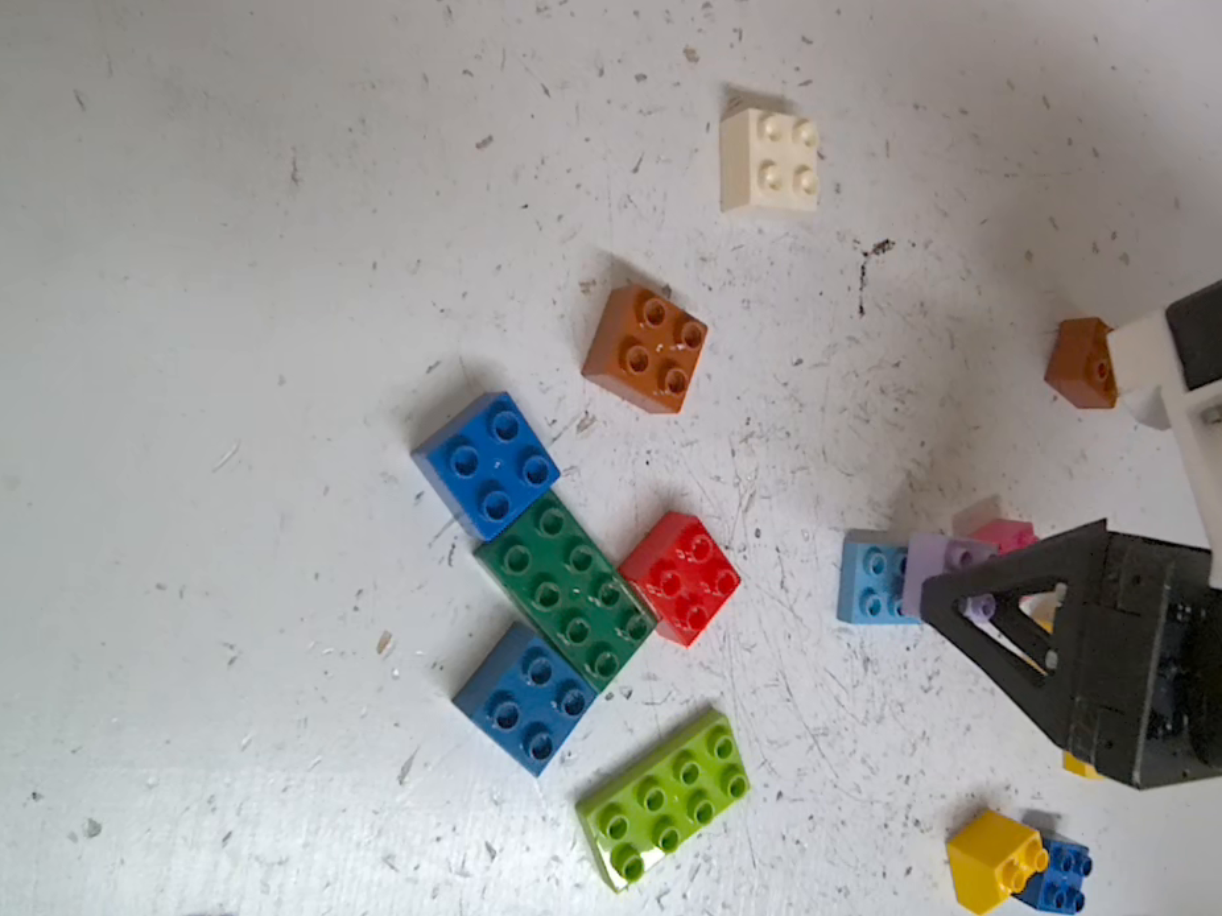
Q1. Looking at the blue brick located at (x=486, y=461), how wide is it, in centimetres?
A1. I'd say 3.4 centimetres.

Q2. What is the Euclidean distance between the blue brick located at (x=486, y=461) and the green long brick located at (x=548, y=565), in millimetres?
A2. Just about 42 millimetres.

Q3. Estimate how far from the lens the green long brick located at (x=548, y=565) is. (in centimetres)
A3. Roughly 28.9 centimetres.

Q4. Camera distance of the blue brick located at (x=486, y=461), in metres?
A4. The depth is 0.267 metres.

